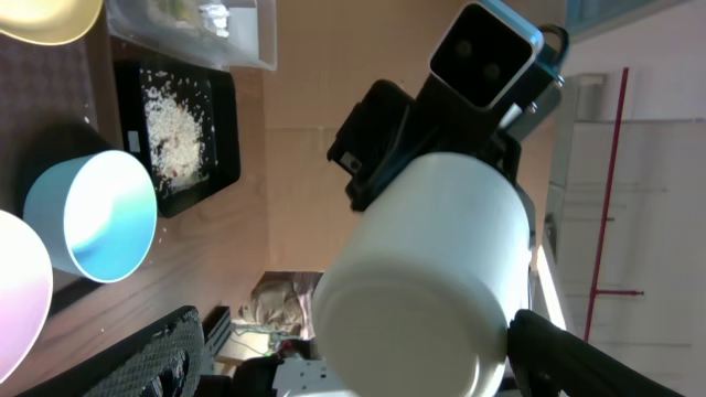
The vertical component of the yellow plate near [47, 22]'s offset from the gripper axis, in the wrist image, is 7.4cm up.
With respect to the gripper tips, the lateral displacement of the yellow plate near [47, 22] is 25.7cm left.
The horizontal offset in the image from the tool tip to the cup near [92, 200] is 26.0cm left.
